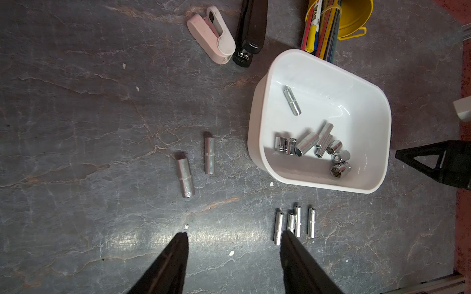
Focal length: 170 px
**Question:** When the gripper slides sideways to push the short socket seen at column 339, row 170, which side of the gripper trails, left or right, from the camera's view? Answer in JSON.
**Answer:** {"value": "left"}

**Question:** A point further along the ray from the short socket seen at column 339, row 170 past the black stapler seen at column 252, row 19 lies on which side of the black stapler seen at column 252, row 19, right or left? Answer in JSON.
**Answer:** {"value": "left"}

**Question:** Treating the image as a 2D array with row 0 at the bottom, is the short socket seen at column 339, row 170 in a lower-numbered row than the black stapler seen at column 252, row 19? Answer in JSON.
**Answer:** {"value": "yes"}

